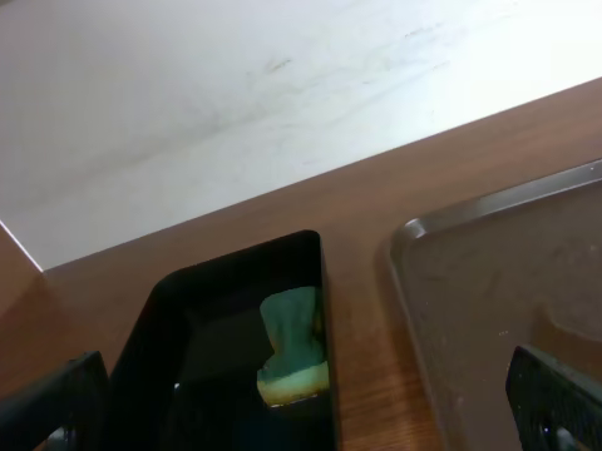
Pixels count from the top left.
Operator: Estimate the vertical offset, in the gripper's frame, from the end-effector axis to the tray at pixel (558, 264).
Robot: down by 9.3 cm
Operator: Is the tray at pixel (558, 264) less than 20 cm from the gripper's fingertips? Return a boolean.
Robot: false
